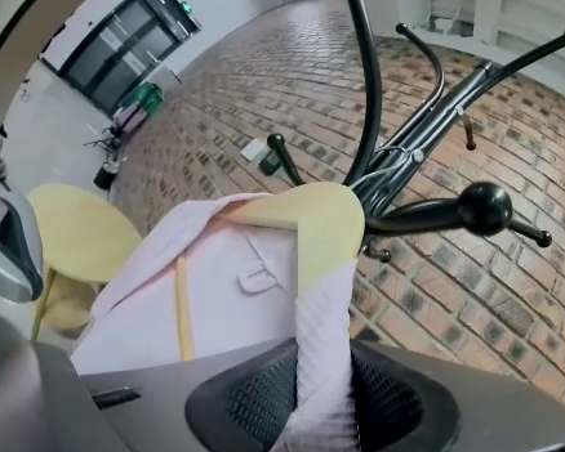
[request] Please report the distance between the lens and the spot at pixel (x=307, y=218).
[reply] Looks like 12.4 centimetres.
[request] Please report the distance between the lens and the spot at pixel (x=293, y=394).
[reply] Looks like 7.7 centimetres.
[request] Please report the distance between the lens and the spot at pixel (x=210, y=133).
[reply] Looks like 118.4 centimetres.
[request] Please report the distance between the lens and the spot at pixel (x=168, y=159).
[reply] Looks like 144.1 centimetres.
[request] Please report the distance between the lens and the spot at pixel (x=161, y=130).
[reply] Looks like 206.8 centimetres.
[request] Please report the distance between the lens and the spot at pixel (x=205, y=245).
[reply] Looks like 16.7 centimetres.
